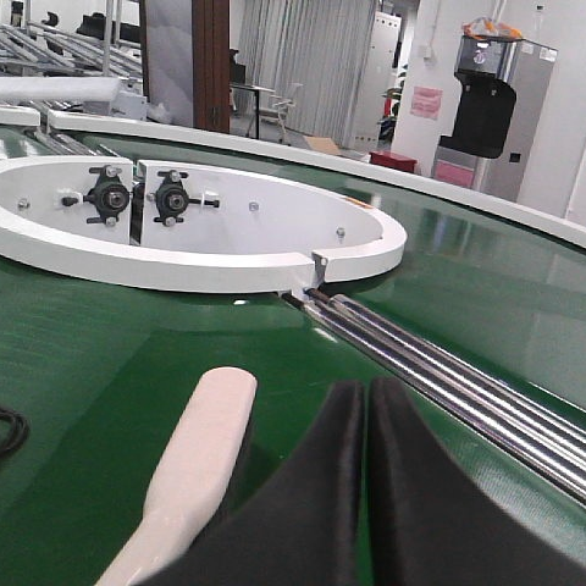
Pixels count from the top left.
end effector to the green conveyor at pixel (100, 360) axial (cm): 33.8
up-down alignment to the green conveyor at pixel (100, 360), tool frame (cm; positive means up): -17.3
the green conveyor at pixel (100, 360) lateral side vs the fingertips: left
